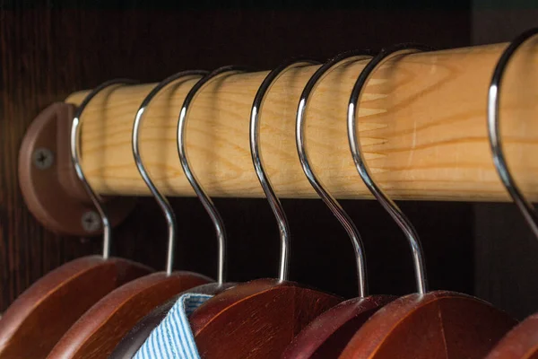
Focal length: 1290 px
[request] Say which is more distant from the camera: the chrome hook at (364,166) or the brown wooden bracket at (60,178).
[reply] The brown wooden bracket
